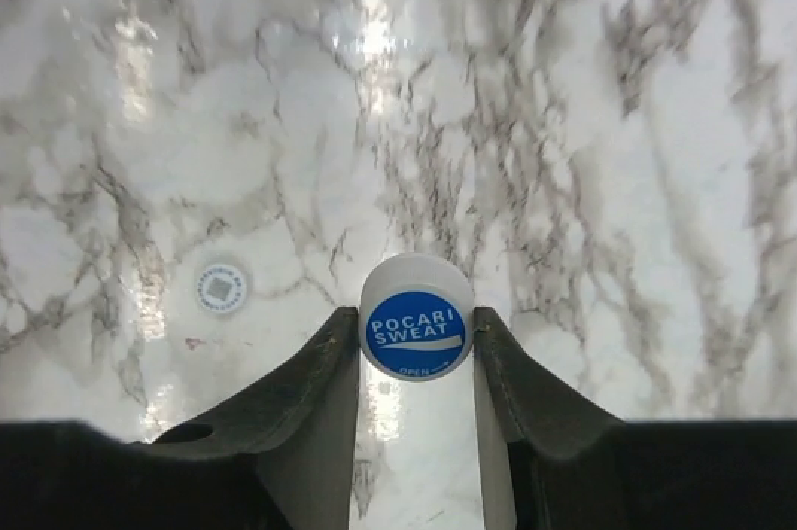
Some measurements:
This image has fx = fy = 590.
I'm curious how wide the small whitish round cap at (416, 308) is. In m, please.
It measures about 0.026 m.
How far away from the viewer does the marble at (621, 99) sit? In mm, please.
Approximately 377 mm.
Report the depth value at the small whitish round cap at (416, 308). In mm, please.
Its depth is about 134 mm.
